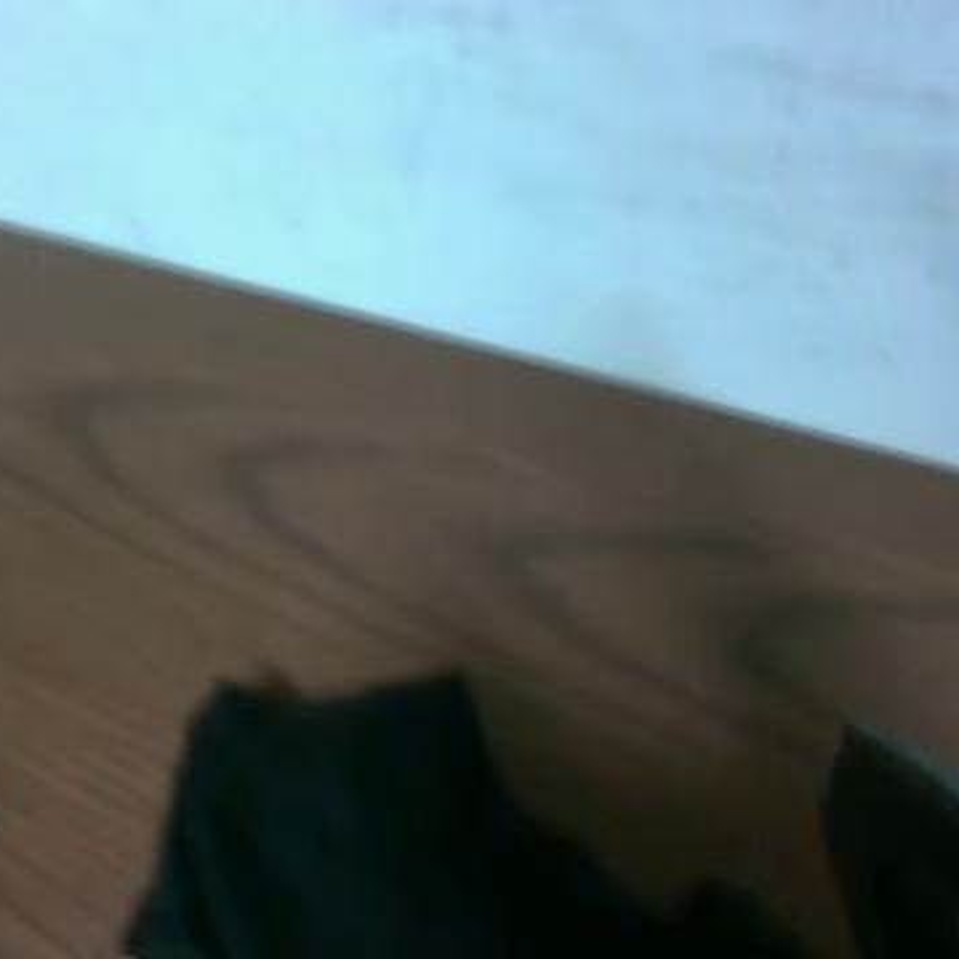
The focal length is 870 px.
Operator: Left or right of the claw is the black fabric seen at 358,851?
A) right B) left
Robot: B
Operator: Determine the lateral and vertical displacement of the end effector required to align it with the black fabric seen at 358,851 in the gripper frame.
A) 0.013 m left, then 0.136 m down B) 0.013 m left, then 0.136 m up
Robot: A
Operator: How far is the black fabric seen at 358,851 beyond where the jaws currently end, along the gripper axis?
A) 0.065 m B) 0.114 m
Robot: B
